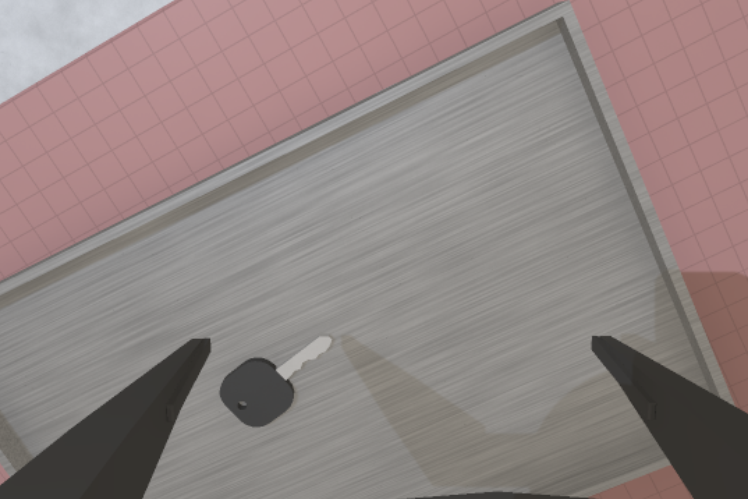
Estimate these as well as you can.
fingertips to the key, forward component along the gripper's axis only? Use a full sentence. The approach-axis offset between the TCP and the key is 6.8 cm.
In the camera on the hand, the key is how much up or down from the gripper center line? Use a full sentence. Looking through the wrist camera, the vertical separation between the gripper's forward line and the key is 5.3 cm down.
Where's the key relative to the claw, left or right? Use a full sentence. The lateral correction needed for the key is to the left.
Is the tray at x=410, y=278 left or right of the gripper, and by how much? Use a full sentence. The lateral move that lines the hand up with the tray is 0.8 cm to the right.
Could you work out how far sideways the hand has to go to line up with the point at x=165, y=481? Use a full sentence. The sideways correction needed to align the end effector with the point at x=165, y=481 is 9.5 cm to the left.
Could you estimate how far the point at x=570, y=392 is from the fingertips of the gripper? Use a full sentence. The straight-line distance between the gripper tips and the point at x=570, y=392 is 11.6 cm.
